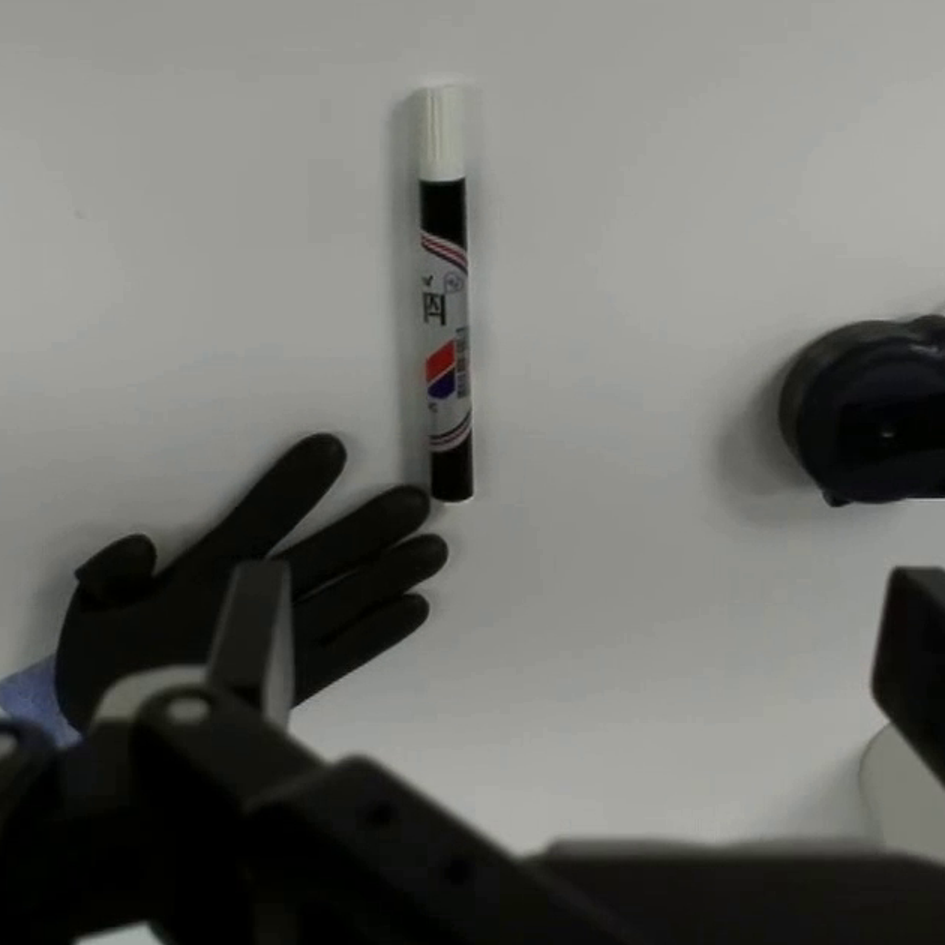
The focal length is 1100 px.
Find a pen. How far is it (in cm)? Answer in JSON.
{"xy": [443, 113], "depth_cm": 34.8}
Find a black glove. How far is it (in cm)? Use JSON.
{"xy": [143, 615], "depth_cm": 41.9}
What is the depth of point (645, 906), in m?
0.090
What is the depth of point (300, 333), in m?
0.391
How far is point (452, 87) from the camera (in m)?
0.347
